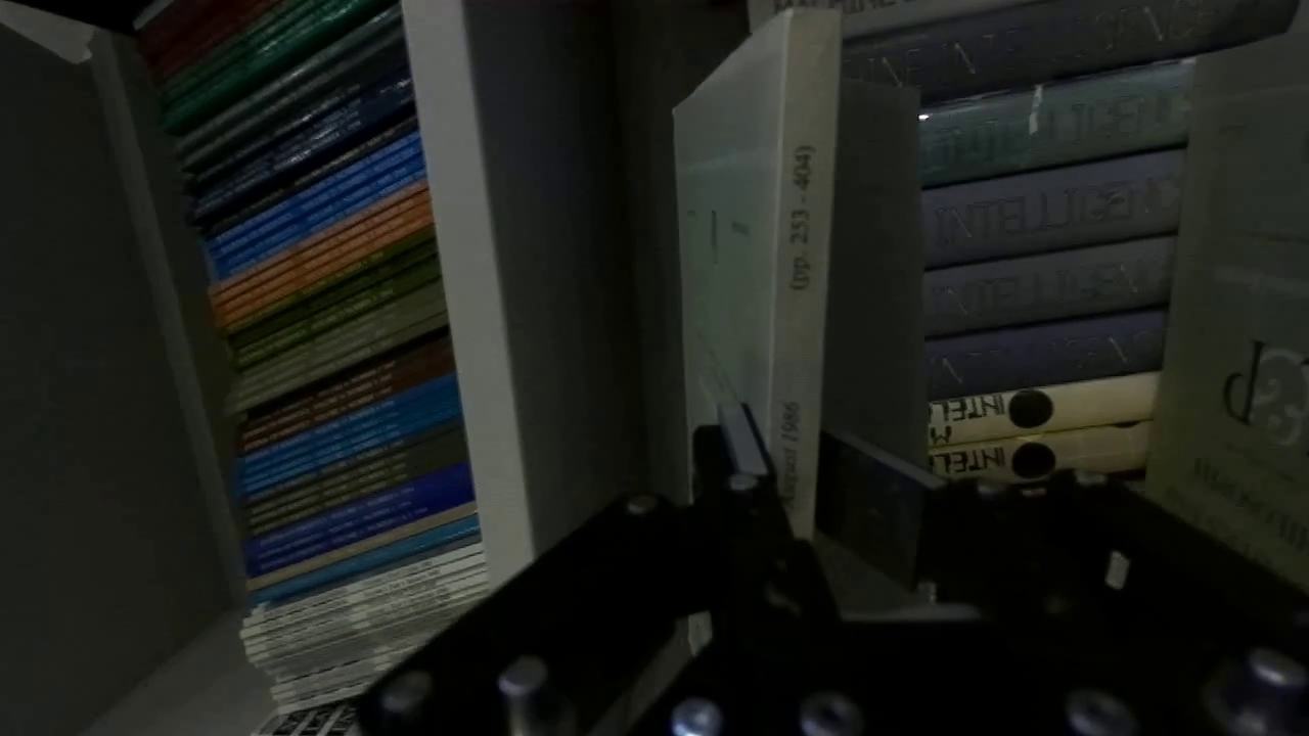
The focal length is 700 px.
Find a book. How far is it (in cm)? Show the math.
Pixel: (1111, 200)
Edge pixels: (1049, 170), (1061, 247)
Size in the image = sqrt((1061 - 1049)^2 + (247 - 170)^2) = 78 px
Physical size: about 4.1 cm
Depth = focal length * physical size / size in the image = 700 * 4.1 / 78 = 36.8 cm
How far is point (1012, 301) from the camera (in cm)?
38.4
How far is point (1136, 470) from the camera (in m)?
0.395
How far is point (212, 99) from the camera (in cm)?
41.7
